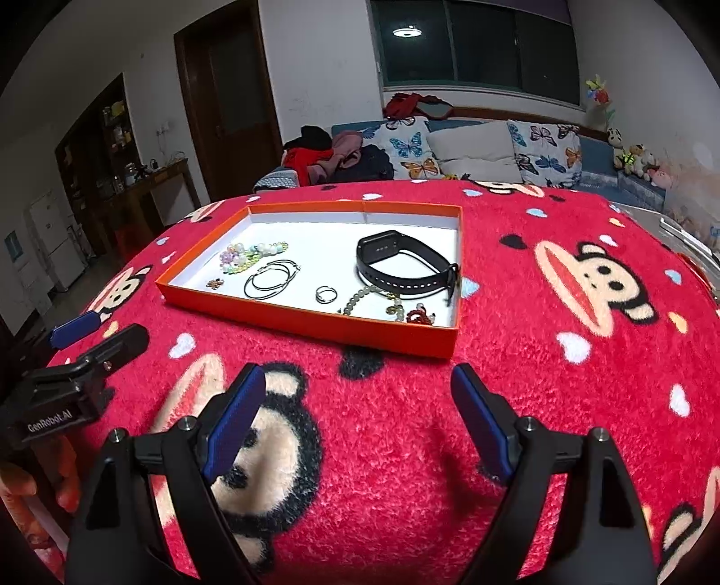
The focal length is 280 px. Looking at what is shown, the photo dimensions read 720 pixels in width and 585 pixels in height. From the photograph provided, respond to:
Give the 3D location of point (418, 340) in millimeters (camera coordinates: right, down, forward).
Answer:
(35, 29, 165)

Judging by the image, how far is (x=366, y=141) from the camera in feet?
5.06

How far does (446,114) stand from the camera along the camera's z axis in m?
1.57

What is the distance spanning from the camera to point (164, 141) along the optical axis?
184.6 cm

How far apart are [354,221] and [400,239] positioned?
0.09 m

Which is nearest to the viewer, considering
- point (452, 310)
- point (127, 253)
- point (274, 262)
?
point (452, 310)

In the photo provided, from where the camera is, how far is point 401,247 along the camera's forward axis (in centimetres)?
27.0

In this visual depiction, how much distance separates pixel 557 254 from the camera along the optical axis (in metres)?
0.25

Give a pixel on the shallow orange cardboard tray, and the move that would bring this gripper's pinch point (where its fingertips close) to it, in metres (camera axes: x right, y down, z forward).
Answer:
(314, 324), offset (-0.032, -0.015, 0.056)

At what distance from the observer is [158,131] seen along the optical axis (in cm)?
176.6

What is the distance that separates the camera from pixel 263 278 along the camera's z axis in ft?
0.88

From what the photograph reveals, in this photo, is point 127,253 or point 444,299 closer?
point 444,299

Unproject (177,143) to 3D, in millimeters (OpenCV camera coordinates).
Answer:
(-1708, -1394, 1867)

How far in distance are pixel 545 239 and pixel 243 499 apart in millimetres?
373

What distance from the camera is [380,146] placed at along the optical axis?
1.54 metres

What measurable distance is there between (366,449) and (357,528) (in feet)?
0.15

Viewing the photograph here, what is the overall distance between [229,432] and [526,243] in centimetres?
32.3

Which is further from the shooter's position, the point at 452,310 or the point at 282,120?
the point at 282,120
